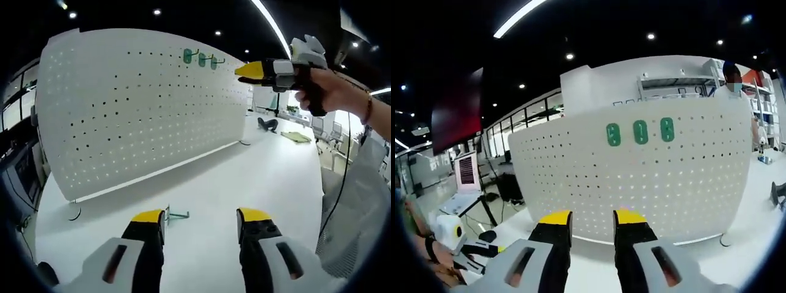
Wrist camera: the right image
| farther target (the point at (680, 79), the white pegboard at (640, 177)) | The point at (680, 79). |
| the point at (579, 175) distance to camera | 0.297 meters. |
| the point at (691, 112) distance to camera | 0.179 meters. |
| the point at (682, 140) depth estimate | 0.197 meters. |
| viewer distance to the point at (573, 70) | 2.499 meters. |
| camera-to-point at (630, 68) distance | 2.239 meters. |
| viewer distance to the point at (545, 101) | 3.712 meters. |
